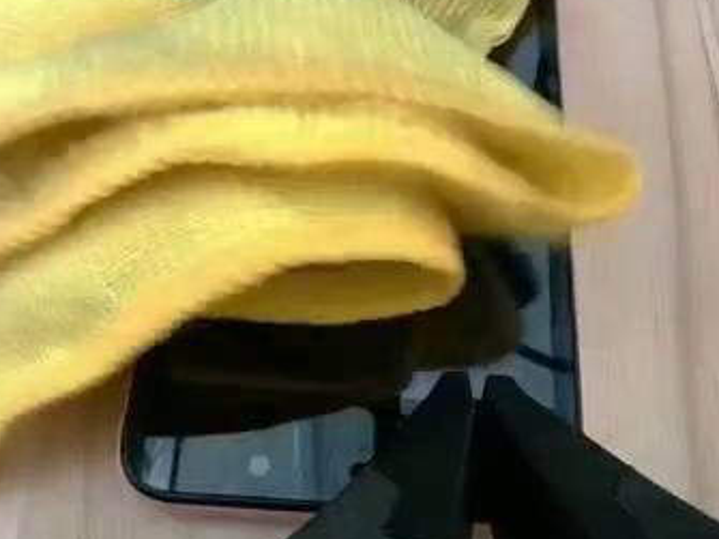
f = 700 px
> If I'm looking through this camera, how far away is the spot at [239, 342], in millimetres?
103 mm
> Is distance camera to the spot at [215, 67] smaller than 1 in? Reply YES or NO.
NO
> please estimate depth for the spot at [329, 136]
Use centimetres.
8.3 cm
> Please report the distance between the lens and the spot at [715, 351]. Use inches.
4.5 in
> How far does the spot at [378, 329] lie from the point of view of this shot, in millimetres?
105 mm
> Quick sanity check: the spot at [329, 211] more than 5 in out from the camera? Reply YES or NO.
NO
